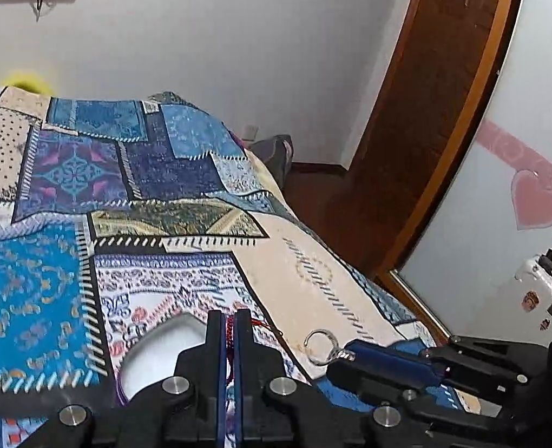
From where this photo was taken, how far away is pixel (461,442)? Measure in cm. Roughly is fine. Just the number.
10
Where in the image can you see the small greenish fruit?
Not in view.
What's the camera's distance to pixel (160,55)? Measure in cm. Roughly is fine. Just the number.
131
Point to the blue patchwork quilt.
(14,310)
